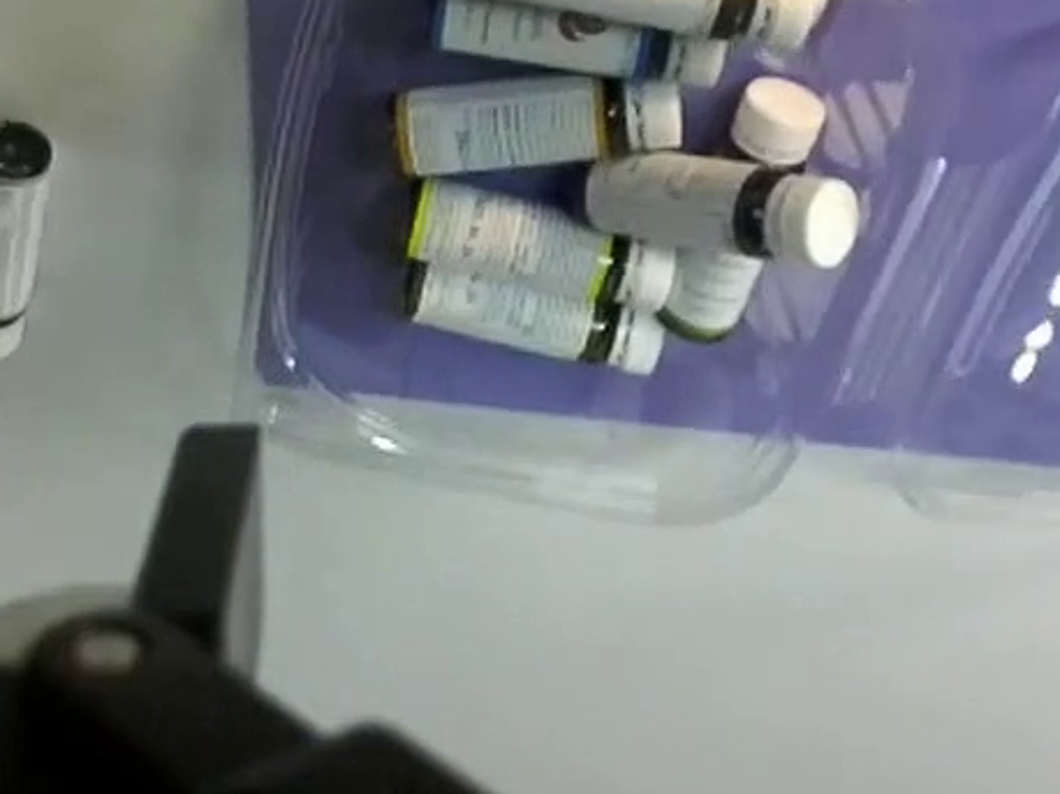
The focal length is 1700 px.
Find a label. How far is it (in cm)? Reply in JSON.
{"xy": [505, 313], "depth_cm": 49.2}
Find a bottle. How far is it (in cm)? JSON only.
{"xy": [505, 123], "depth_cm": 45.2}
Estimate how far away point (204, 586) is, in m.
0.126
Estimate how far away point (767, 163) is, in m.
0.456
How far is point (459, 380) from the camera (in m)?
0.540
